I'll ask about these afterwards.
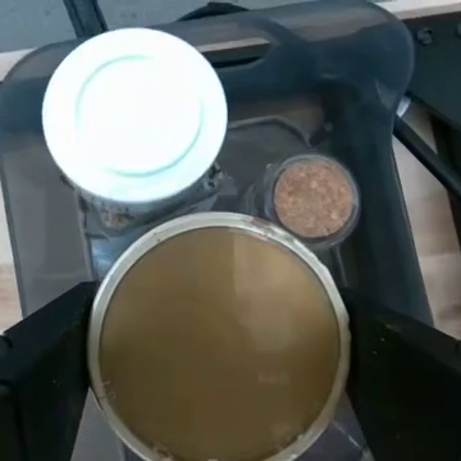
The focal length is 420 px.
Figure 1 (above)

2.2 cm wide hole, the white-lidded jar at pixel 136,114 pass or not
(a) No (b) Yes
a
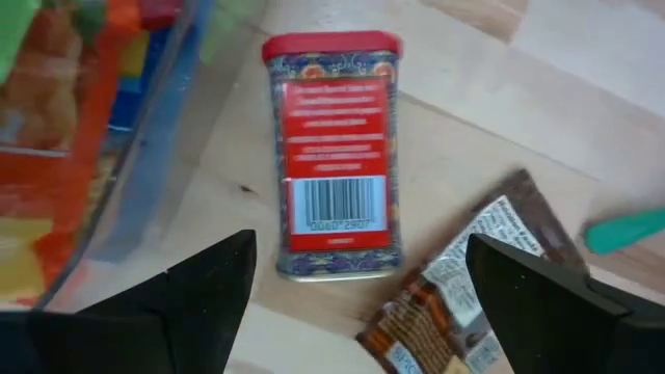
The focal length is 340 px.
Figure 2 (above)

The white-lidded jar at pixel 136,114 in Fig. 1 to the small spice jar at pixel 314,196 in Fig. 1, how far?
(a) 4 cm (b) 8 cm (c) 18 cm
b
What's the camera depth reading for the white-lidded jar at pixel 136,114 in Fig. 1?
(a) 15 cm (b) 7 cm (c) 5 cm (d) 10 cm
d
